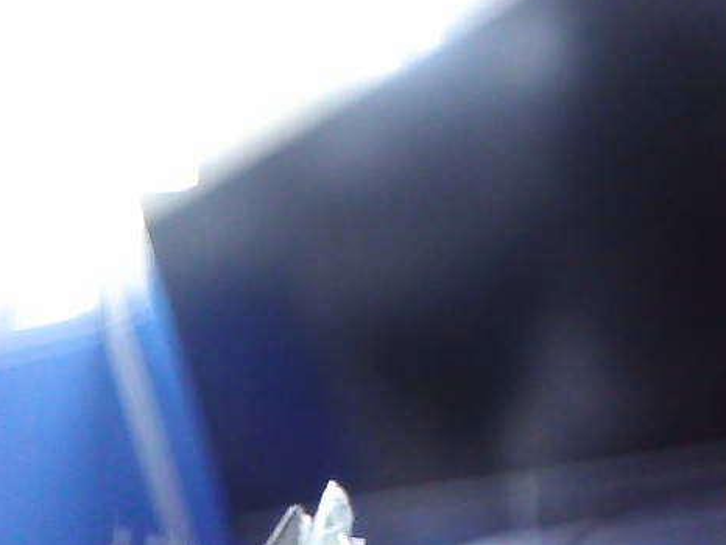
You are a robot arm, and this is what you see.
The surface at (24, 450) appears at a camera distance of 78 centimeters.
In this photo, of the surface at (644, 165) and the surface at (443, 486), the more distant one is the surface at (443, 486).
The vector from the surface at (176, 400) to the surface at (250, 430) has a length of 26 centimeters.
